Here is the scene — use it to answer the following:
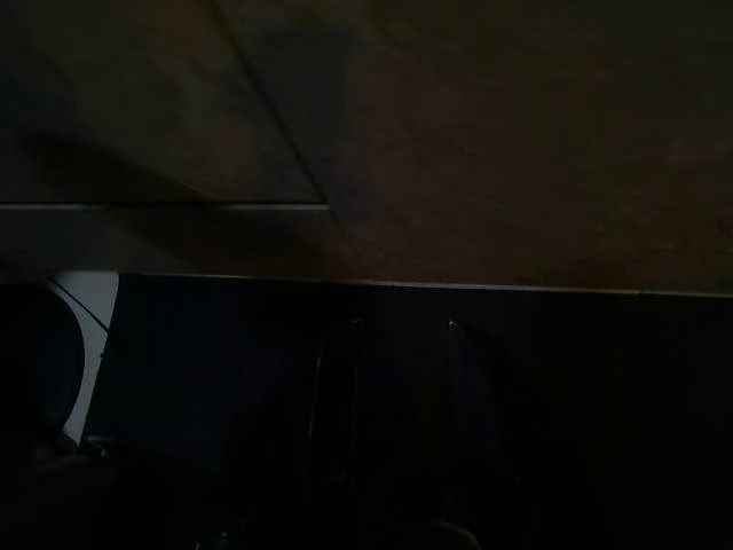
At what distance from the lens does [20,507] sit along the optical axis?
0.572ft

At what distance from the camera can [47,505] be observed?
17.2 centimetres

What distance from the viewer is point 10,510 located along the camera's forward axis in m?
0.176
